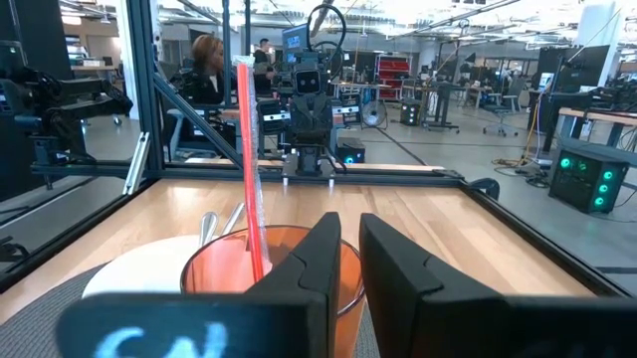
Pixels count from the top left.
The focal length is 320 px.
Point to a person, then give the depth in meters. 204,69, 2.36 m
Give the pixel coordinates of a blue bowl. I can't answer that: there isn't a blue bowl in the photo.
